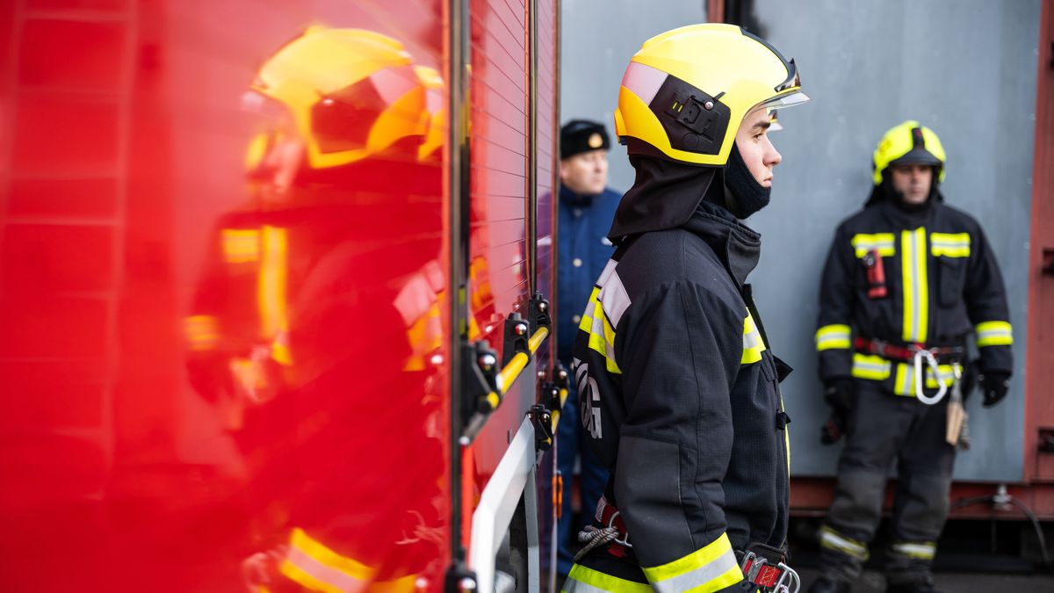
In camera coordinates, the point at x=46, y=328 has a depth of 2.26m.
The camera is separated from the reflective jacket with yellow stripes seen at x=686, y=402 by 2.85m.
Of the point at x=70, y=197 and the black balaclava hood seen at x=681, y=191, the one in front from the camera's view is the point at x=70, y=197.
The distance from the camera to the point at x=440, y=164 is 2.44m.
